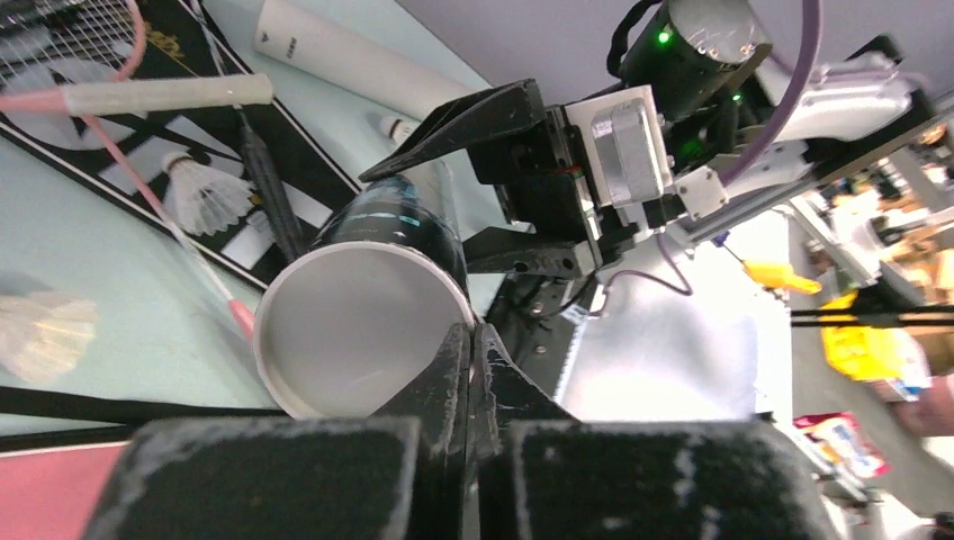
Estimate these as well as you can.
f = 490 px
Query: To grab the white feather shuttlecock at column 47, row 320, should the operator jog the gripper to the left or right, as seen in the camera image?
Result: left
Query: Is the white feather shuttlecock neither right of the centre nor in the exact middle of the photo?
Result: yes
